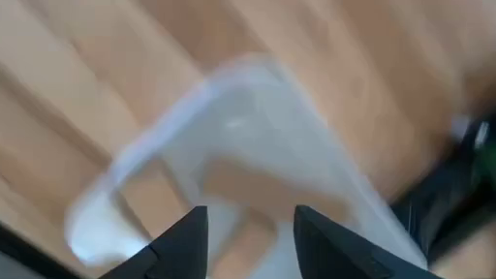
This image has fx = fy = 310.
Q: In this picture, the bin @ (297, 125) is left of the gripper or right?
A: Right
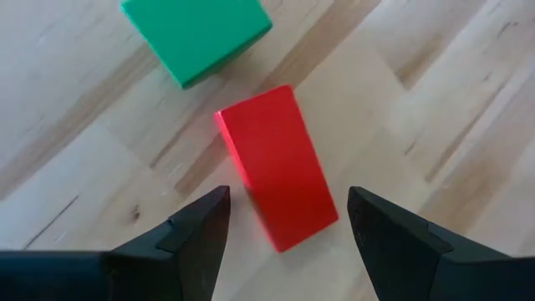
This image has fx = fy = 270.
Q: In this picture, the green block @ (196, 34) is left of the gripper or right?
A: Left
